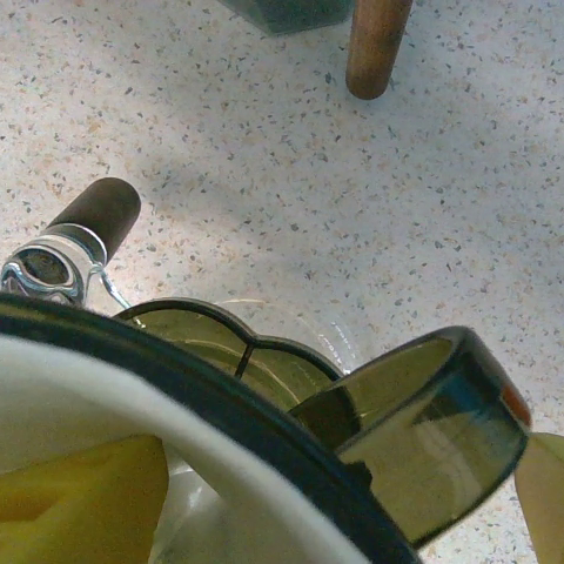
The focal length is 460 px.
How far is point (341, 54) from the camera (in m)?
0.223
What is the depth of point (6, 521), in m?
0.064
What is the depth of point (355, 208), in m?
0.225
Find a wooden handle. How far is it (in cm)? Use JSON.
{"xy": [380, 20], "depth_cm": 15.5}
